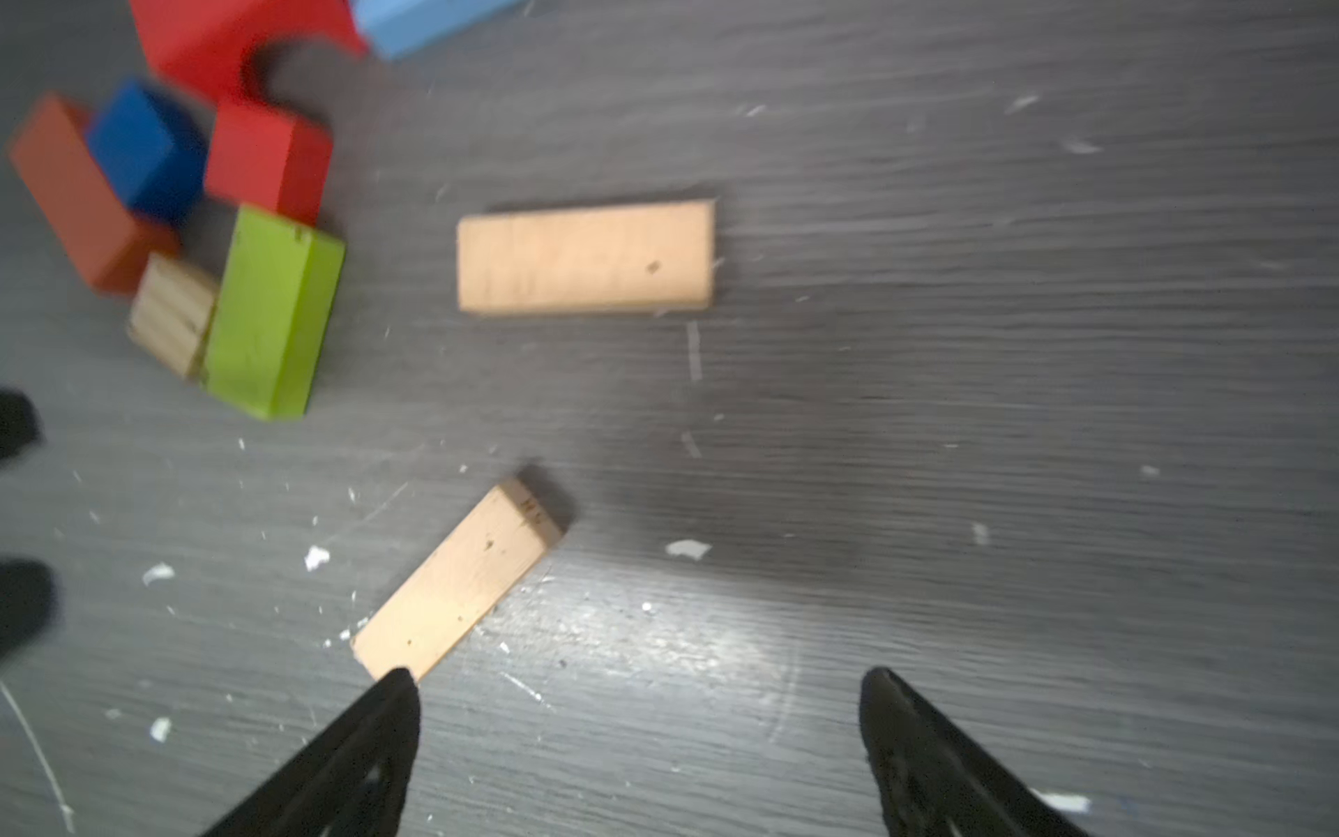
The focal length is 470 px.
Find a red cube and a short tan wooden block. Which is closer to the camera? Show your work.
Red cube: at (272, 149), depth ≈ 15.1 cm
Short tan wooden block: at (616, 257), depth ≈ 12.7 cm
Comparison: 12.7 < 15.1
Answer: short tan wooden block
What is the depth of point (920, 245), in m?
0.12
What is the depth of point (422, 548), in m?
0.16
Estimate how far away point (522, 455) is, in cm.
15.3
